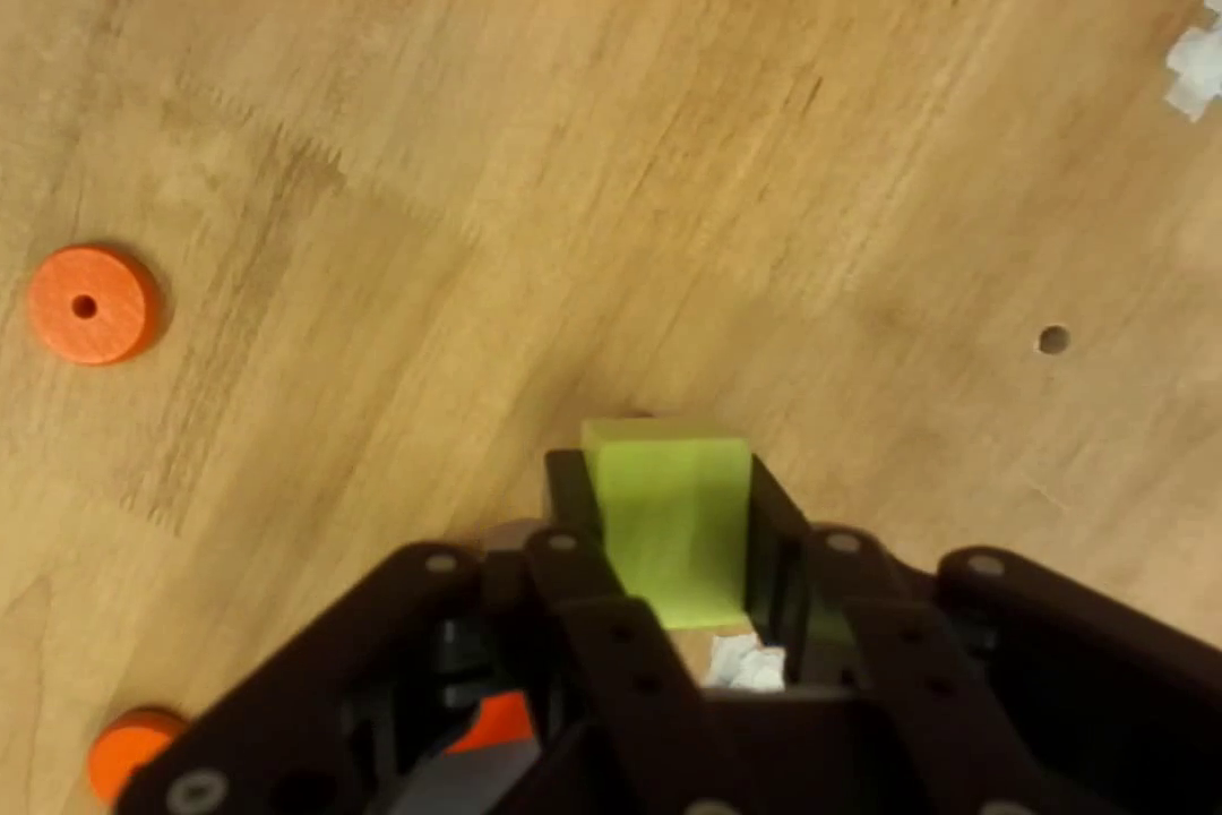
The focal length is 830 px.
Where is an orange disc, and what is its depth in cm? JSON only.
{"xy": [93, 290], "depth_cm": 24.9}
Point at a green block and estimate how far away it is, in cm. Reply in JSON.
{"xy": [665, 465], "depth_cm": 14.8}
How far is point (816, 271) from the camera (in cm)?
26.0
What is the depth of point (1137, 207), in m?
0.26
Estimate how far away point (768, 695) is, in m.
0.10
